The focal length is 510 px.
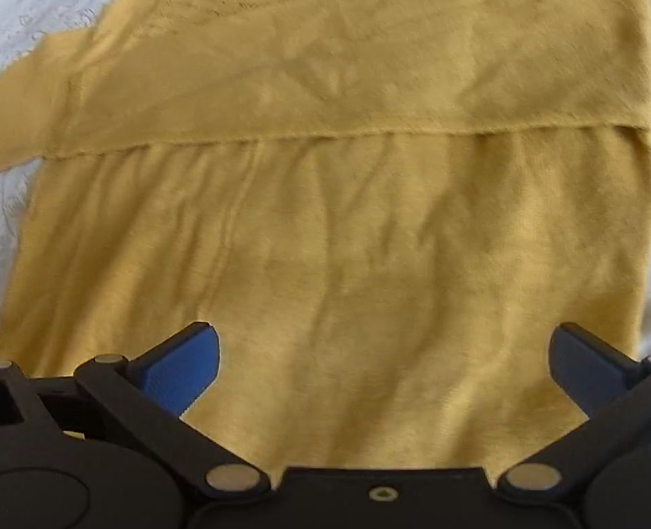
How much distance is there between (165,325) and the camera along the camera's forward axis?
242 mm

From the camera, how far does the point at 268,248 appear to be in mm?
236

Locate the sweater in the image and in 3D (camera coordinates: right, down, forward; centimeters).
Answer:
[339, 187], at (0.6, -3.6, 23.5)

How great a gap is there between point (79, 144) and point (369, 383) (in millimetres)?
275

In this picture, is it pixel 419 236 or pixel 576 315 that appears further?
pixel 419 236

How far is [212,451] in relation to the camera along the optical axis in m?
0.067

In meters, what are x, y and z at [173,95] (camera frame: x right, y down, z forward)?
(-0.102, -0.107, 0.310)

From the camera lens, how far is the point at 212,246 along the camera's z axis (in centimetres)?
24.9

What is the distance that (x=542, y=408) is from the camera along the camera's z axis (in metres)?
0.163

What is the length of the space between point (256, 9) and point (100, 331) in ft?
0.753

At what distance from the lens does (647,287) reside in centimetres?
16.7

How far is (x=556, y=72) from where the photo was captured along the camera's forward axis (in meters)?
0.213

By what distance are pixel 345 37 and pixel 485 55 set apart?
0.084m

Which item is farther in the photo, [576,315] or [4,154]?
[4,154]

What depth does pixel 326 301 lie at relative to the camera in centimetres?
21.6

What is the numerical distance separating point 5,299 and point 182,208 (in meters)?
0.164

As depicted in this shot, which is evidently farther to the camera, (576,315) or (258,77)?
(258,77)

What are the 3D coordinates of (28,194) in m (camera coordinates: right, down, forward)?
(-0.233, -0.048, 0.345)
